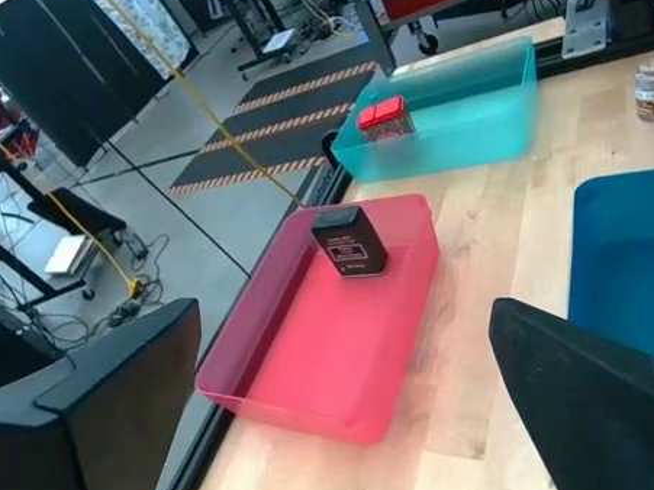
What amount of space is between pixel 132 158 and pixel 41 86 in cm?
129.5

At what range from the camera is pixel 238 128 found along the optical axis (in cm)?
377.0

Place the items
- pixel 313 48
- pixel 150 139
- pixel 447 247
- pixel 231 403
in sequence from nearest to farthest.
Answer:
pixel 231 403
pixel 447 247
pixel 313 48
pixel 150 139

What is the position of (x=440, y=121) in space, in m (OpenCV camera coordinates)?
(0.169, -0.187, 0.716)

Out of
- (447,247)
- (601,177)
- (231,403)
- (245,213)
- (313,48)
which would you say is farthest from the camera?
(313,48)

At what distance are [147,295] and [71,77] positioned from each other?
3.77 metres

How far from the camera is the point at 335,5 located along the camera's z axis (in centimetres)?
440.7

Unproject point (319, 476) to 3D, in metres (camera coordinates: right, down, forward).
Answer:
(-0.007, 0.196, 0.398)

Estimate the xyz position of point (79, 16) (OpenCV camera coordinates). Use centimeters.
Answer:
(-287.2, -264.4, 524.4)

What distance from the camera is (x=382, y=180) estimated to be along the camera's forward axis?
2.205ft

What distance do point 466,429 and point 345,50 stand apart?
387.3 cm

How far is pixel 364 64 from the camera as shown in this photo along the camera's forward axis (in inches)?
133.77

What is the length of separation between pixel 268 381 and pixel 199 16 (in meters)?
6.68

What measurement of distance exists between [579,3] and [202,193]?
2.81 meters

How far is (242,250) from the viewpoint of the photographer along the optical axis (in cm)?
244.0

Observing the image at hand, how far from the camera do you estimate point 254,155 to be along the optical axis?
321.6 centimetres

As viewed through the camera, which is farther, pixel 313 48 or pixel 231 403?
pixel 313 48

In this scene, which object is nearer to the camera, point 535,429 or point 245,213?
point 535,429

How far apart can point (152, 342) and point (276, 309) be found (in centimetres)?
47.5

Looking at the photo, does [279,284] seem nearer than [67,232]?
Yes

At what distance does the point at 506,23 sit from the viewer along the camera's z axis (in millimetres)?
2589

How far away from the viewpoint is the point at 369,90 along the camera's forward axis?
76.3 centimetres

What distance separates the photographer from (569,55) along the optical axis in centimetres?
63.5
